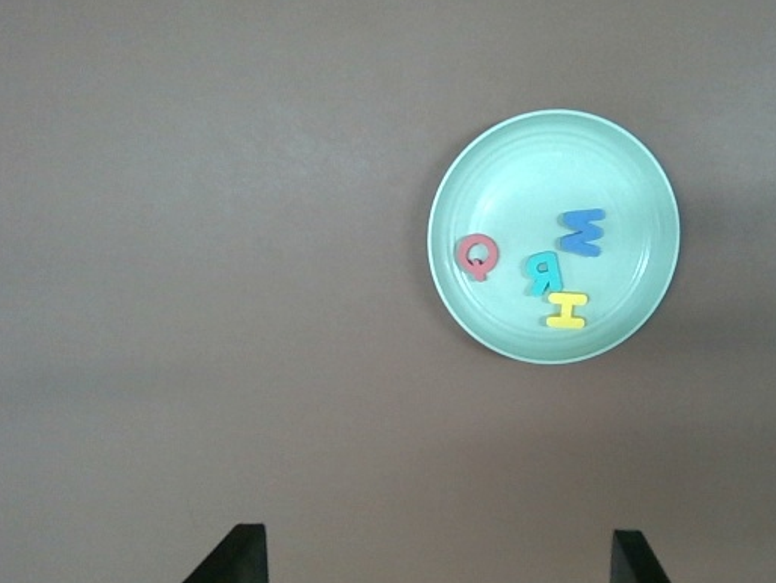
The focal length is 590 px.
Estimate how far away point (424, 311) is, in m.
0.50
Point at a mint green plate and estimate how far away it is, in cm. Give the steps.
Location: (548, 163)
Opposite edges: (553, 111), (553, 363)
Size in the image = 363 - 111 = 252 px
Real size: about 19.9 cm
Depth = focal length * real size / size in the image = 590 * 19.9 / 252 = 46.6 cm
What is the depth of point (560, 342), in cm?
49.7
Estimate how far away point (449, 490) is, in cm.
54.3
